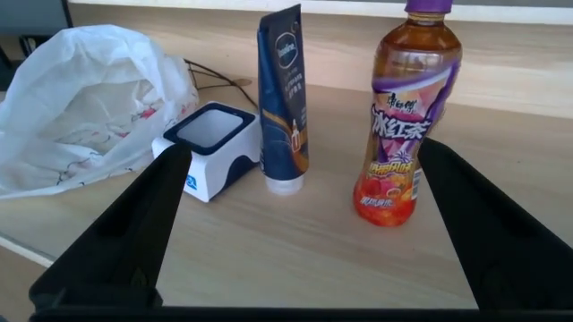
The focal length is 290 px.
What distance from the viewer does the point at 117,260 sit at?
0.224ft

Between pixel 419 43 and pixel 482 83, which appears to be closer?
pixel 419 43

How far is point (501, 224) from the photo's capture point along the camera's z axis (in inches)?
3.06

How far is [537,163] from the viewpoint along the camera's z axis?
1.239 ft

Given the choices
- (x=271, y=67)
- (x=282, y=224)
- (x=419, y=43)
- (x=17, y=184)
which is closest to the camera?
(x=419, y=43)

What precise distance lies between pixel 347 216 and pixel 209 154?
16.5 cm

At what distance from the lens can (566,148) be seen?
39.8 centimetres

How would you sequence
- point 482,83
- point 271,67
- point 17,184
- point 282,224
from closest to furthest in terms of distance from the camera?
point 271,67 < point 282,224 < point 17,184 < point 482,83

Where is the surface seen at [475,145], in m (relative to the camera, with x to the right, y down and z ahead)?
(0.270, -0.025, 0.410)

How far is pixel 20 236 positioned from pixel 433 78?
17.01 inches

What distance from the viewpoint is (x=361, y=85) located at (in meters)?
0.576

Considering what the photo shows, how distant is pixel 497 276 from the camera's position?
79 millimetres

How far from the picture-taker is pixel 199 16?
62.0 cm

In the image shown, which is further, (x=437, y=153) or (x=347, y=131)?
(x=347, y=131)

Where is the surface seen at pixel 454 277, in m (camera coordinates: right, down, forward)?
(0.153, 0.103, 0.262)

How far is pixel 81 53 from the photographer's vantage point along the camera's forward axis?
1.686 feet

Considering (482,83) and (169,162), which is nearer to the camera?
(169,162)

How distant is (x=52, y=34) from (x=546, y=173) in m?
0.932

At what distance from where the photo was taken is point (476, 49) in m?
0.431

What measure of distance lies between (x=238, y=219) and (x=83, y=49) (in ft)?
1.455

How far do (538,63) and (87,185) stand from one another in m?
0.640

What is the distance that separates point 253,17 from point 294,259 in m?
0.490

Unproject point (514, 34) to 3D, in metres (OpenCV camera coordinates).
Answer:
(0.320, -0.179, 0.403)
